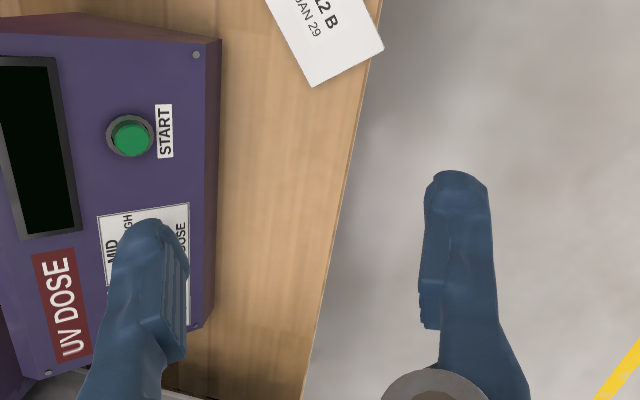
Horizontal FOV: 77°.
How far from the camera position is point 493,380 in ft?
0.212

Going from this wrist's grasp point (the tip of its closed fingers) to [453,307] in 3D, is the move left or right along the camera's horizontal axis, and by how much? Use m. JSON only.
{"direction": "right", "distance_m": 0.032}

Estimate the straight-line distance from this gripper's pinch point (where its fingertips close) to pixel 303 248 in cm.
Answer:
25.4

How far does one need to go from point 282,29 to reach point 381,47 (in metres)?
0.071

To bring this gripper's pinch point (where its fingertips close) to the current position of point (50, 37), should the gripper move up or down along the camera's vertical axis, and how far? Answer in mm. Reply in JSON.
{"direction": "up", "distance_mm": 98}

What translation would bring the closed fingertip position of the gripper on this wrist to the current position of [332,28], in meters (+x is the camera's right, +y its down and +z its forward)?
(0.015, -0.126, 0.157)

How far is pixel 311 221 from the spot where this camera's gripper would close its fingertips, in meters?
0.236

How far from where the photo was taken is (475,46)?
1.082 metres

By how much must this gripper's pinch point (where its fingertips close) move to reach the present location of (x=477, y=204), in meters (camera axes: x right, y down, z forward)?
(0.045, -0.006, -0.024)

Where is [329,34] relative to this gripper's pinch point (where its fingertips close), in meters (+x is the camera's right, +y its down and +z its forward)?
(0.013, -0.123, 0.159)

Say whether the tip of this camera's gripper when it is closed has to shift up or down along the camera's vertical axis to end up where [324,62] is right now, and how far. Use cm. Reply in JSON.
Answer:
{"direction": "up", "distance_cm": 10.6}

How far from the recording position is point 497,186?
125.2 centimetres

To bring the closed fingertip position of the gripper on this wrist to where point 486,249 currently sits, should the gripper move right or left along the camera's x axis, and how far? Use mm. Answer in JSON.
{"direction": "right", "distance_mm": 43}

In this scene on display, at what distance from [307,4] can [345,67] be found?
0.049m

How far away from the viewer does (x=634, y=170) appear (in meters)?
1.162

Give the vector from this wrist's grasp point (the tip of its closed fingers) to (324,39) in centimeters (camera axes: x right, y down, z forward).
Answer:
(0.9, -12.0, 16.1)

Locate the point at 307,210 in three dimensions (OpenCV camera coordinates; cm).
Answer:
(-1.1, 0.9, 35.4)

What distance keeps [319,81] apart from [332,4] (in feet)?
0.171

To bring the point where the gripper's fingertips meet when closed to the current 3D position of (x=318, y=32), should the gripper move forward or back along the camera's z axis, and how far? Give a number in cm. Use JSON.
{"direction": "forward", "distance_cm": 15.9}

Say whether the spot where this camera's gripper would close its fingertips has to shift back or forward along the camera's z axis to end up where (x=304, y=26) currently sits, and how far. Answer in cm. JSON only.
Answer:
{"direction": "forward", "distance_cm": 15.9}
